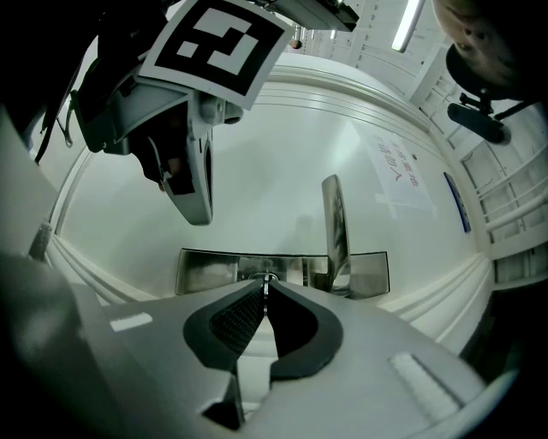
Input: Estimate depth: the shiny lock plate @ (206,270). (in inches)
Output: 6.3 in
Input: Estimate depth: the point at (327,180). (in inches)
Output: 5.8 in
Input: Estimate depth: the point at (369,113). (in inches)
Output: 14.9 in
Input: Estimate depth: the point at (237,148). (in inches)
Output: 9.8 in
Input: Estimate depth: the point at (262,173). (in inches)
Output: 8.9 in
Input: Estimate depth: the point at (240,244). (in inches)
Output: 7.1 in
